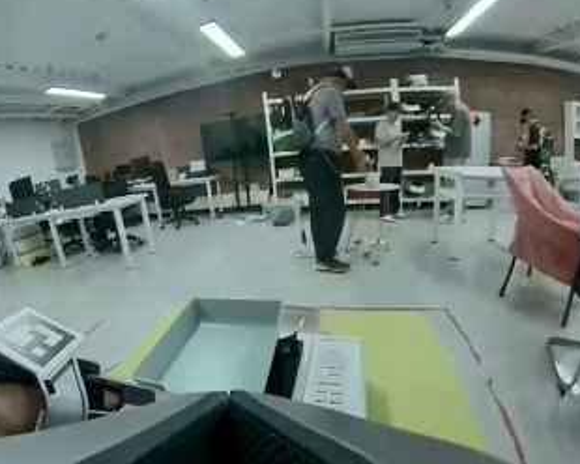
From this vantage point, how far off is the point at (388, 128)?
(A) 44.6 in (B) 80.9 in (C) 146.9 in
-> (C) 146.9 in
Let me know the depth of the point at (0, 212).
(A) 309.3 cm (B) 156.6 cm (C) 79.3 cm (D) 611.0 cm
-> (A) 309.3 cm
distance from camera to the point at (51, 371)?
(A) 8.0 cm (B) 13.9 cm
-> (B) 13.9 cm
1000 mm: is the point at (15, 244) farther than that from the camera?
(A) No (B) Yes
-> (B) Yes
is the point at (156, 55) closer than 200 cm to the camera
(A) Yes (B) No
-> (B) No
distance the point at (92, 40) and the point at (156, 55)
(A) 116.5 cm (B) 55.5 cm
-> (A) 116.5 cm
